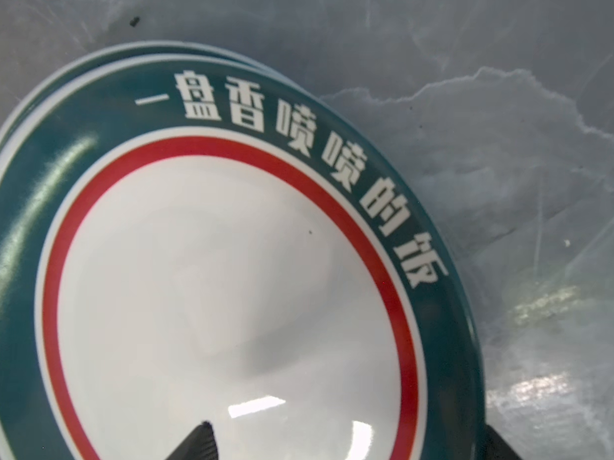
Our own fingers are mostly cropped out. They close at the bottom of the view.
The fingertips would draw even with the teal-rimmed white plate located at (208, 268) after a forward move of 4.5 cm.
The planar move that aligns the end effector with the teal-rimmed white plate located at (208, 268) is 4.9 cm to the left and 2.8 cm up.
